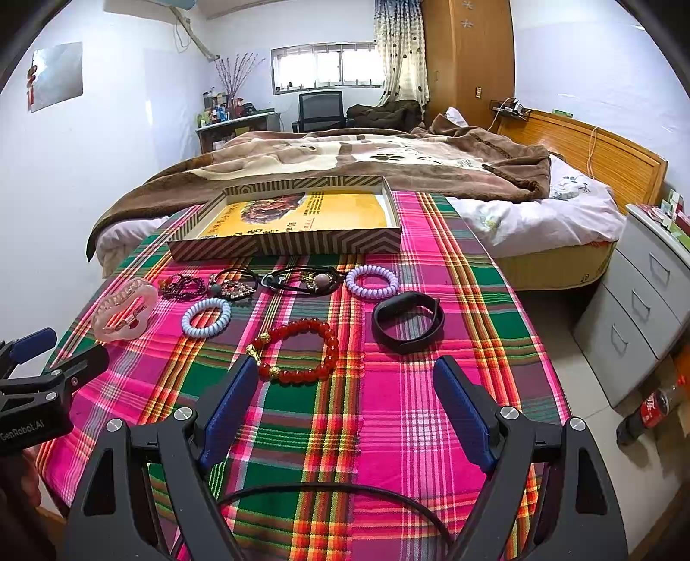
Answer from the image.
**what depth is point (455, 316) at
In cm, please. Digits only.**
23.5

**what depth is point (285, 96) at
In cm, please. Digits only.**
212.9

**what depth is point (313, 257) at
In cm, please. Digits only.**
32.3

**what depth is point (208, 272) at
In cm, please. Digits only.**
31.0

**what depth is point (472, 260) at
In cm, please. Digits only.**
30.5

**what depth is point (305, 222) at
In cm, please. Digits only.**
39.1

